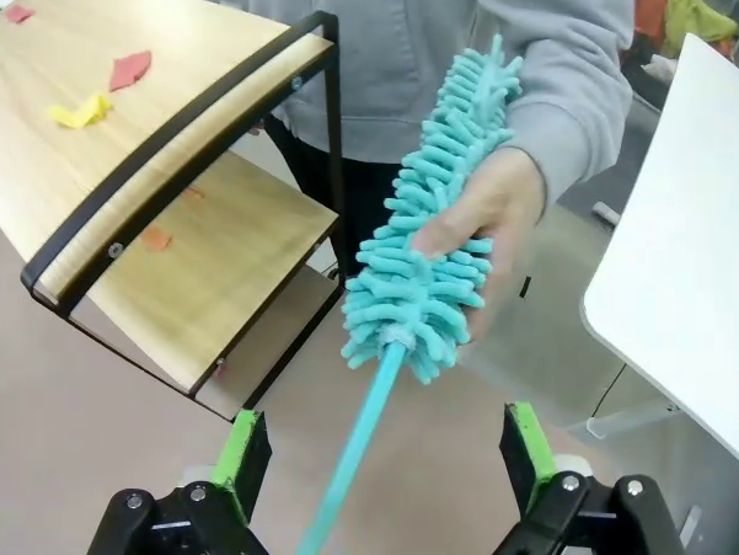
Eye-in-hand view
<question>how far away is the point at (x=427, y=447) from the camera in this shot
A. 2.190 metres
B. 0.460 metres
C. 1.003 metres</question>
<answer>B</answer>
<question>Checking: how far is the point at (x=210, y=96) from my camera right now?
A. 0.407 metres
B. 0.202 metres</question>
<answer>B</answer>
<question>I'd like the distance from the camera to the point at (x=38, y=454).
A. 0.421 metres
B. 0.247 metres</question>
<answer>A</answer>
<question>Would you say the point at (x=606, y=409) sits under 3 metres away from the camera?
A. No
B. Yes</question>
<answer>B</answer>
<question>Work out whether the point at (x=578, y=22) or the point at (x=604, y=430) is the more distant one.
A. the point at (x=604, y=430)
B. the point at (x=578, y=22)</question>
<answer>A</answer>
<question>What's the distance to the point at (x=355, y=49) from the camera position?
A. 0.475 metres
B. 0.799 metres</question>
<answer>A</answer>
